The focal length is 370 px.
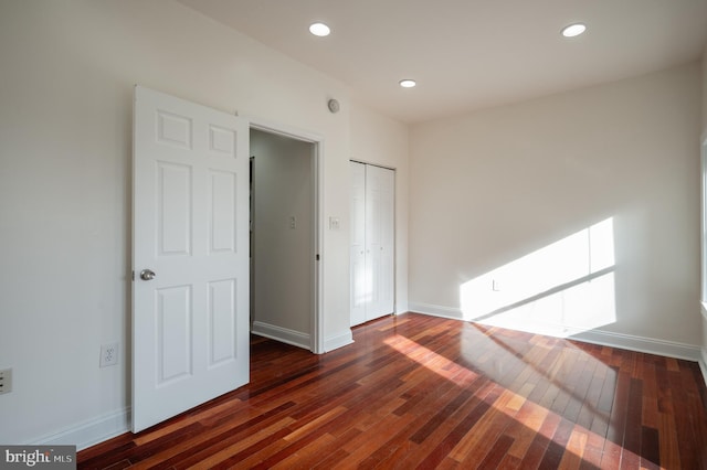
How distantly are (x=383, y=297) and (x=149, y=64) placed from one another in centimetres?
357

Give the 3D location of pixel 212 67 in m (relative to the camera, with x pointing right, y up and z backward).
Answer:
(-0.99, 1.17, -2.61)

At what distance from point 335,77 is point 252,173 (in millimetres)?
1436

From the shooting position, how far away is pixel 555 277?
13.2ft

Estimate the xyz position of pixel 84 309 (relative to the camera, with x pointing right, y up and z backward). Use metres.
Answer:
(-1.45, -0.40, -2.01)

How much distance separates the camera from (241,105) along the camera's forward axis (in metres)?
2.79

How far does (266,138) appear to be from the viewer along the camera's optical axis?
13.2ft

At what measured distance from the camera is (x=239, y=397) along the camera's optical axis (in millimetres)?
2576

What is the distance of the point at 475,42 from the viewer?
291 centimetres

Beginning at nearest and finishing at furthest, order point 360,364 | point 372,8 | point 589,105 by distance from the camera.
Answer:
point 372,8
point 360,364
point 589,105

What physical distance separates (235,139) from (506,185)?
10.3ft

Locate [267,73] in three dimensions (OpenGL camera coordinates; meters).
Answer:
(-0.69, 1.30, -2.99)

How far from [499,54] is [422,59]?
637mm

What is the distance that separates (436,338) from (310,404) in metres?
1.87

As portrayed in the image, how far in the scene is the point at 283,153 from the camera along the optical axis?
152 inches

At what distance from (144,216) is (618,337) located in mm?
4237

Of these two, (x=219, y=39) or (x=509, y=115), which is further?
(x=509, y=115)

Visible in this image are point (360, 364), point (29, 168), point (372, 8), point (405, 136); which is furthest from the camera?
point (405, 136)

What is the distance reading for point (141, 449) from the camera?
6.44ft

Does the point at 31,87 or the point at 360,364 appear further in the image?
the point at 360,364

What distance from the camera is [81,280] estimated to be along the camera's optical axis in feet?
6.56

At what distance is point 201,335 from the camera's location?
2.46m

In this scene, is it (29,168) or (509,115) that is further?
(509,115)
